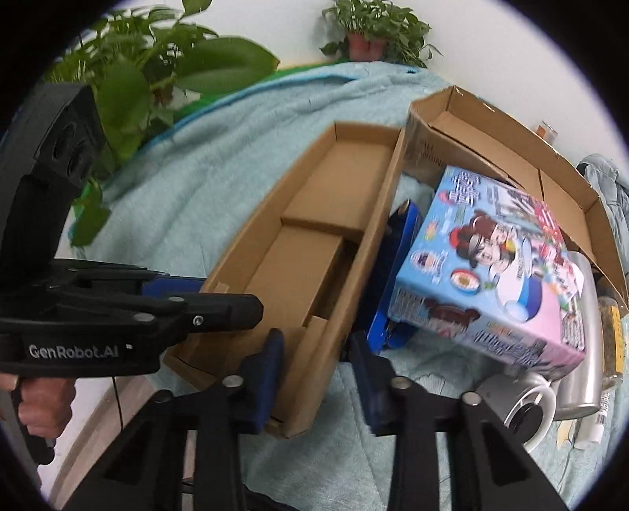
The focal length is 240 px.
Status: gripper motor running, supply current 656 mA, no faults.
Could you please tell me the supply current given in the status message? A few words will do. It is 656 mA.
For the colourful cartoon-printed box at column 488, row 259 and the spot at pixel column 219, row 440, how much farther from the camera is the first in m? roughly 0.077 meters
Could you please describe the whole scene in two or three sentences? Two open cardboard boxes and a colourful cartoon-printed box rest on a pale blue-green cloth, with a few containers at the right. Leafy plants stand at the back against a white wall. Black gripper parts reach in from the left and the bottom, and part of a hand shows at the left edge.
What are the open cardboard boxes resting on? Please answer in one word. Cloth
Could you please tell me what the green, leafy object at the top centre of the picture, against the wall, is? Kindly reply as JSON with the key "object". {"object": "potted plant"}
